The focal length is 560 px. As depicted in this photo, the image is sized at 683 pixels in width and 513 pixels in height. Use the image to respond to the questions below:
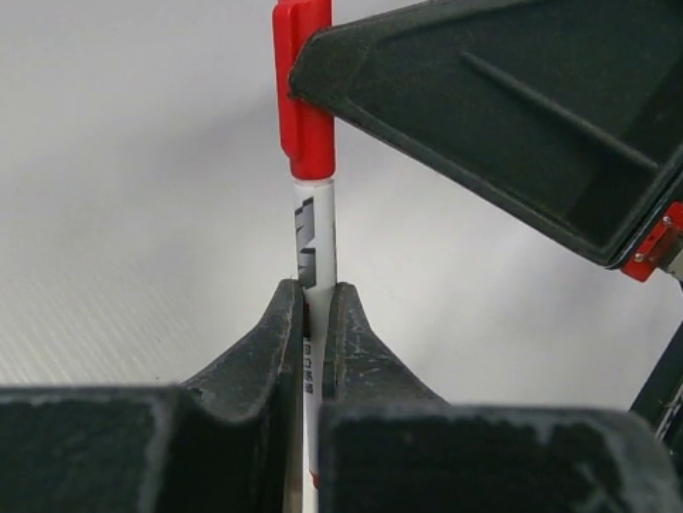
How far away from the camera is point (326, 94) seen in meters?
0.113

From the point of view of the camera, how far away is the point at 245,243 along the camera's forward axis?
1.094ft

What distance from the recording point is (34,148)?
12.29 inches

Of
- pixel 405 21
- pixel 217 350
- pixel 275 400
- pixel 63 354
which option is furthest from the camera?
pixel 217 350

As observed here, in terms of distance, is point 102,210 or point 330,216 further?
point 102,210

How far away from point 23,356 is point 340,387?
0.243 m

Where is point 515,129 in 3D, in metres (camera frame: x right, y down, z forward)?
(0.037, -0.027, 0.117)

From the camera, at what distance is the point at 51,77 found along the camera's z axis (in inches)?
13.16

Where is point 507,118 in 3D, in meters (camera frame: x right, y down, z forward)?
(0.036, -0.029, 0.116)

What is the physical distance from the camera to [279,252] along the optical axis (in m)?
0.339

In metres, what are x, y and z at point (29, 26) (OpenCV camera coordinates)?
(-0.198, -0.146, 0.343)

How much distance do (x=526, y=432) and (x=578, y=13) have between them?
10.3cm

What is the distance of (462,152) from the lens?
0.390 feet

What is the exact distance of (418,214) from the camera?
0.388 metres

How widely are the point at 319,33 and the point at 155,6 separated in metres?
0.331

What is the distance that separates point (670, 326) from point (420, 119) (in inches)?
15.91

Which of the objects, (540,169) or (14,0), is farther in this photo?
(14,0)

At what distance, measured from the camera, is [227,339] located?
0.306 metres

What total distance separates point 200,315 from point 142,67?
0.570 ft

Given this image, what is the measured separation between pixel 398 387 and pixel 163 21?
1.232ft

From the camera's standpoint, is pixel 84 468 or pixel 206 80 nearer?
pixel 84 468

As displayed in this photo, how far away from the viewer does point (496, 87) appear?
0.374 feet

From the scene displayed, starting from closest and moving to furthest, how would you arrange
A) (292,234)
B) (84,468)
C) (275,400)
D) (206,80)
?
(84,468) → (275,400) → (292,234) → (206,80)
